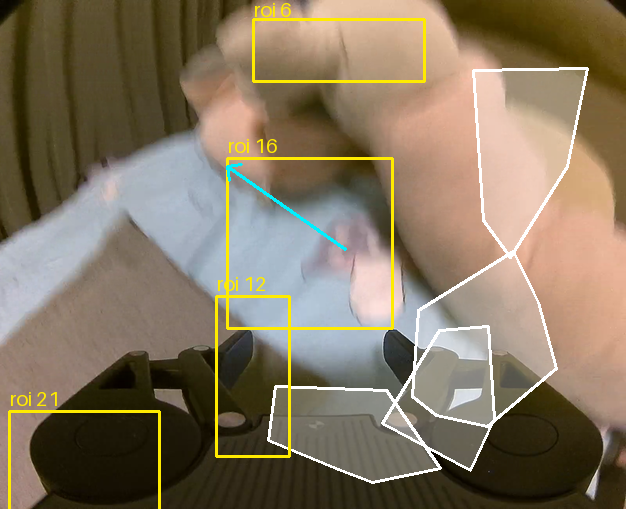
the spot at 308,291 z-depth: 9 in
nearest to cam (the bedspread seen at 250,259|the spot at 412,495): the spot at 412,495
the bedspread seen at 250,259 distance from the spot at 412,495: 9 in
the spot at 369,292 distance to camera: 9 in
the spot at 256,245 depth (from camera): 10 in
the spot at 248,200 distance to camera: 12 in
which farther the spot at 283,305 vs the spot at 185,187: the spot at 185,187
